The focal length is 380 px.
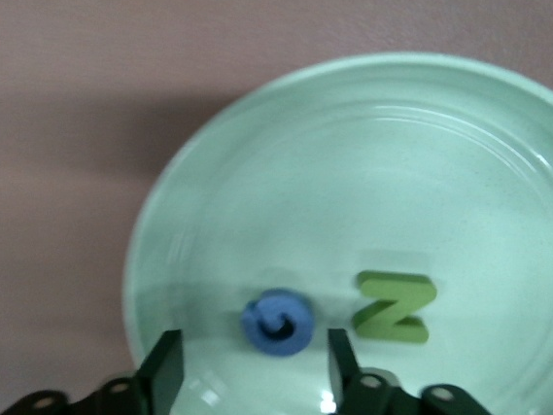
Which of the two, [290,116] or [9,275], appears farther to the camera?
[9,275]

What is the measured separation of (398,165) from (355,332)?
0.240 feet

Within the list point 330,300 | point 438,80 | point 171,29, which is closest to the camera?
point 438,80

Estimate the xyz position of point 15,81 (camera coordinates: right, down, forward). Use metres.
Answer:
(-0.108, -0.052, 0.155)

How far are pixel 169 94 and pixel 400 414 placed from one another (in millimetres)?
137

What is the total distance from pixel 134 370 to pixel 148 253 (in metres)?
0.08

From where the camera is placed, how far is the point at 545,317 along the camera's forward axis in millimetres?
157

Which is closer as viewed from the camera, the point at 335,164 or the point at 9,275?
the point at 335,164

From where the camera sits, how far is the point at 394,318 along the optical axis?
0.516 feet

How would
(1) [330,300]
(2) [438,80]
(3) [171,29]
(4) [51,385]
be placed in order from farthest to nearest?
(4) [51,385] > (1) [330,300] > (3) [171,29] > (2) [438,80]

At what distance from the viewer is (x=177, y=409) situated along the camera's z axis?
0.16 m

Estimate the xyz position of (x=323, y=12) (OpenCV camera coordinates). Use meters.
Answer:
(0.017, -0.072, 0.138)

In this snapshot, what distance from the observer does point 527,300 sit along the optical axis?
157mm

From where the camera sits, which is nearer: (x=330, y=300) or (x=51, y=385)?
(x=330, y=300)

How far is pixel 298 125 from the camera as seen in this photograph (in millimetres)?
143

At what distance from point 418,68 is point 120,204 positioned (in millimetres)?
130

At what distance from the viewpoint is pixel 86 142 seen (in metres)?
0.16

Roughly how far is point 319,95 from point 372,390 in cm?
9.5

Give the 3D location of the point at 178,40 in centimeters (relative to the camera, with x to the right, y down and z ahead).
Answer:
(-3.8, -6.5, 14.5)

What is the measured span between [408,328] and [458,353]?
31 millimetres

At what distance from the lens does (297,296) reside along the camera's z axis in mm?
164

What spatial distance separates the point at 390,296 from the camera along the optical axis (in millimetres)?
155

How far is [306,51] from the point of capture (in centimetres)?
14.3
